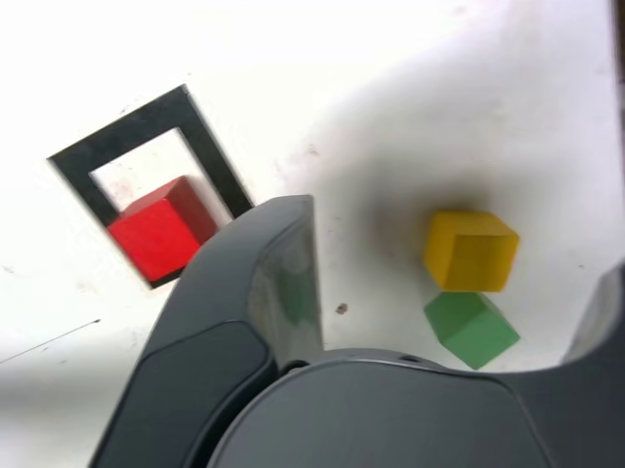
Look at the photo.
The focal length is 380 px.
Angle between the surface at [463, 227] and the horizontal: 90 degrees
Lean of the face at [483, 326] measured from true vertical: 88 degrees
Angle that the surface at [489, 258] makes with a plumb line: 88 degrees
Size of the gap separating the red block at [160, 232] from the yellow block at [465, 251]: 14 centimeters
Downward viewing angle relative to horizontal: 64 degrees
